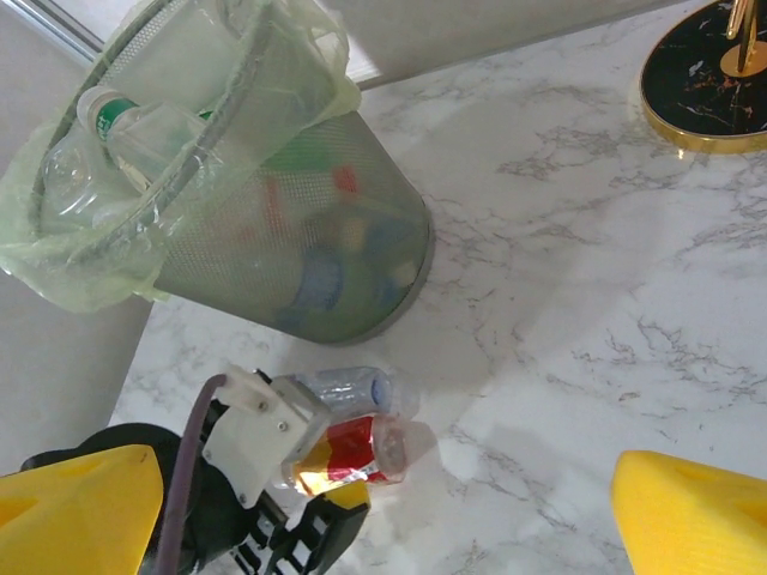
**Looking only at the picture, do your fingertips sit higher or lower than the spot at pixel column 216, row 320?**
Lower

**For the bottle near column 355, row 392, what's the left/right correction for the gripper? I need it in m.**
left 0.030

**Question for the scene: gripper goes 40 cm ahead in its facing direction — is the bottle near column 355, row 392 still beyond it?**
No

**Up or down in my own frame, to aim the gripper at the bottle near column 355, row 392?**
down

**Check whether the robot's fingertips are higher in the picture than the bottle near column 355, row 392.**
No

